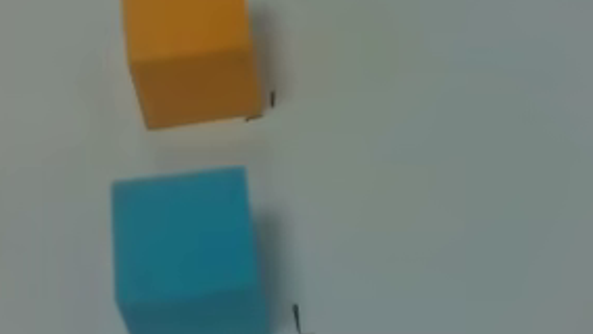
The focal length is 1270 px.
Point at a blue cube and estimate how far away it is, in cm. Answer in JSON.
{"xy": [191, 297], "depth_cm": 35.8}
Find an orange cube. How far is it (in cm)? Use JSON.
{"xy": [186, 11], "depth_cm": 41.2}
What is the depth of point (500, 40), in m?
0.453
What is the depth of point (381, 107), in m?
0.438
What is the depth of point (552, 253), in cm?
40.3
